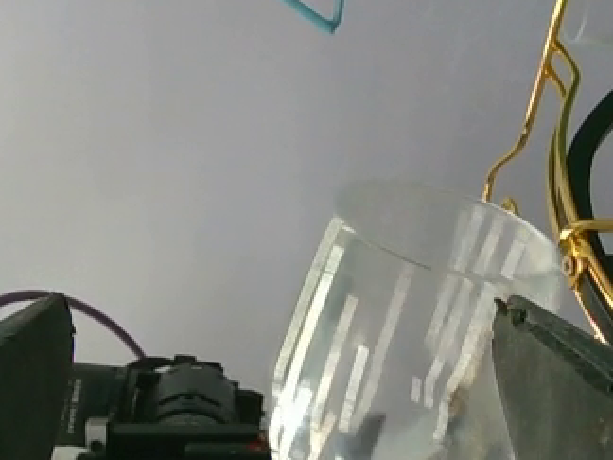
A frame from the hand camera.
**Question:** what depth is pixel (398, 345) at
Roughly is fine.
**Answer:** Looks like 17cm.

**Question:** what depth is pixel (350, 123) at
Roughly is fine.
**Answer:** Looks like 78cm.

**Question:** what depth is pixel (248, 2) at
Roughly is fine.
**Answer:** Looks like 74cm.

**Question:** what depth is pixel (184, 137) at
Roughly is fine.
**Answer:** Looks like 79cm.

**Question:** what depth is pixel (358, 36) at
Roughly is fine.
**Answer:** Looks like 75cm.

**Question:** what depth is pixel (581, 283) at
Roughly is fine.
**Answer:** Looks like 26cm.

